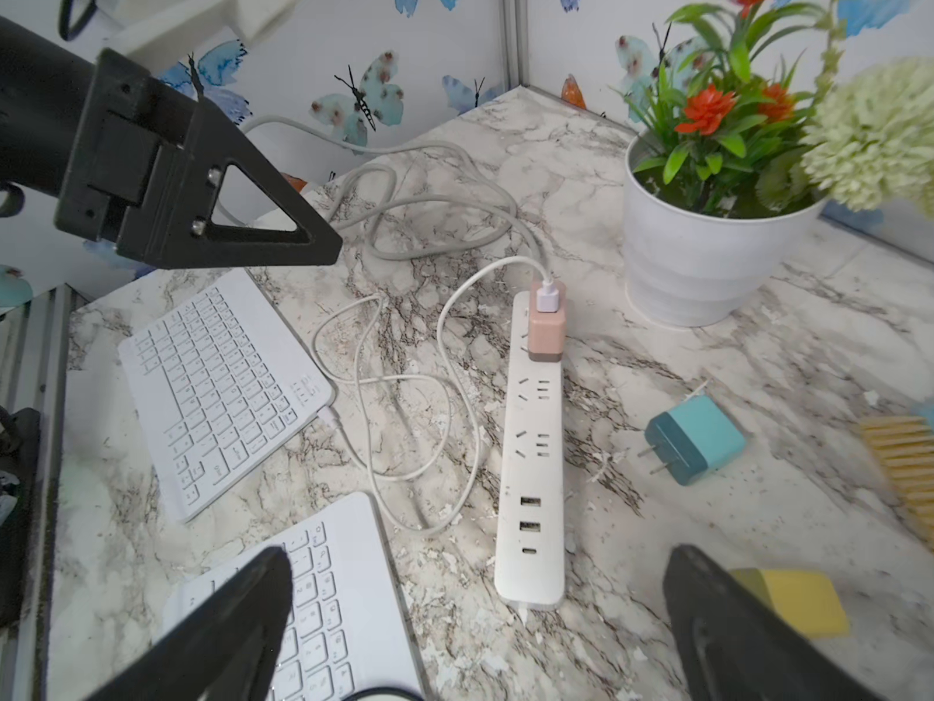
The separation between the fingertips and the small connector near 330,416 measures 26.5cm.
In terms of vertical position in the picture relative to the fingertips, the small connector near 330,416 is further up.
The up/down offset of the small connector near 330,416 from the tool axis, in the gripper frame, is 10.9cm down.
